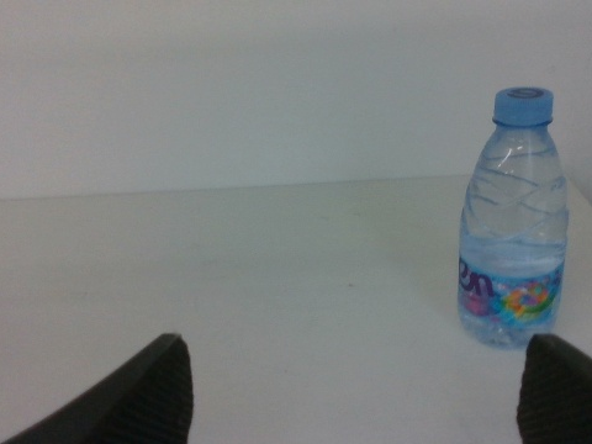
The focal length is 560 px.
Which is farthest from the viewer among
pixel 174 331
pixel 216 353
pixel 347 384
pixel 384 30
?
pixel 384 30

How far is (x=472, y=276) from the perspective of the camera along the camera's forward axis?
358 mm

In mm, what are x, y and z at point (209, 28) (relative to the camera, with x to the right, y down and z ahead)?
(-89, -199, 584)

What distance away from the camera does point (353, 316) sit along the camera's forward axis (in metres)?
0.428

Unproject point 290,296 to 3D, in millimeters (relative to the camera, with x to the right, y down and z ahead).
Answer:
(-4, 61, 460)

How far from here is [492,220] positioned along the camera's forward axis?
33.7 cm

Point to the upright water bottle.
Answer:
[514,222]

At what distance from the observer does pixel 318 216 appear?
0.587 metres

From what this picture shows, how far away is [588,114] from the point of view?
57.9 centimetres

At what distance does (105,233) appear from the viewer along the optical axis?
0.598 metres

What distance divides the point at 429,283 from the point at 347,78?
25.3 centimetres

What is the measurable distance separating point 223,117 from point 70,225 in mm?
203

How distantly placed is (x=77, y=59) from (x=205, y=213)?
213mm

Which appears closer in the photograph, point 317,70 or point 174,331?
point 174,331

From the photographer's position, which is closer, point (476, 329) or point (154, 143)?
point (476, 329)

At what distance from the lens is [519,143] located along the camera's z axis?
0.318 meters

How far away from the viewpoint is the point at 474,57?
1.869 ft

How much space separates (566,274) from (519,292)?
0.132 meters
